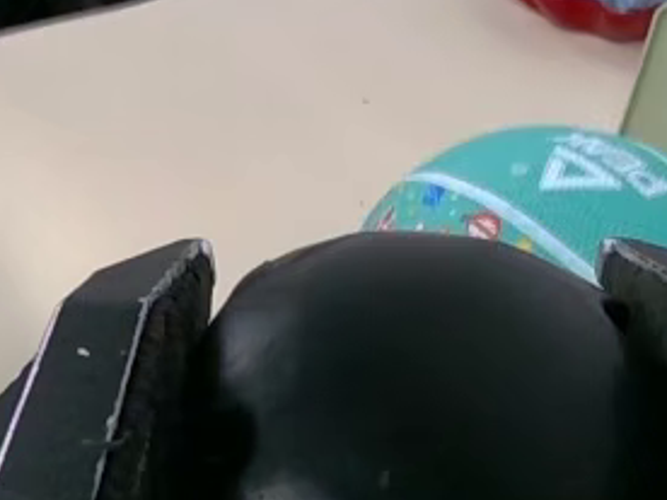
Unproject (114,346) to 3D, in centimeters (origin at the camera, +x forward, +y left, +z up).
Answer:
(7.2, 1.7, -0.7)

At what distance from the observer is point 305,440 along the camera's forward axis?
73 millimetres

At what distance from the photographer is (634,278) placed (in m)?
0.089

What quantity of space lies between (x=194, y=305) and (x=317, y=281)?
0.56 inches

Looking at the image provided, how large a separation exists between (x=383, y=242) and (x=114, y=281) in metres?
0.025

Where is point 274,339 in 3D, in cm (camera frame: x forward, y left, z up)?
(8.0, 0.5, -0.7)

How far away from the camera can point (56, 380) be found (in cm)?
6.9

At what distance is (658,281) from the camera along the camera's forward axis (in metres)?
0.084

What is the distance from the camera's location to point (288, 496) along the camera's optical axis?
0.072m

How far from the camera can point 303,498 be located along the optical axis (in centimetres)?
7.1

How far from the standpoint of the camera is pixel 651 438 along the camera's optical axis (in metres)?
0.077

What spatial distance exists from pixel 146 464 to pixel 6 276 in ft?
1.599

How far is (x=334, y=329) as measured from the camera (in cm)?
7.9

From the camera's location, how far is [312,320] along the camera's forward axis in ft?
0.263

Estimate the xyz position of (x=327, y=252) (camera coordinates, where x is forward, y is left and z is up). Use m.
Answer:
(0.089, 0.001, 0.000)
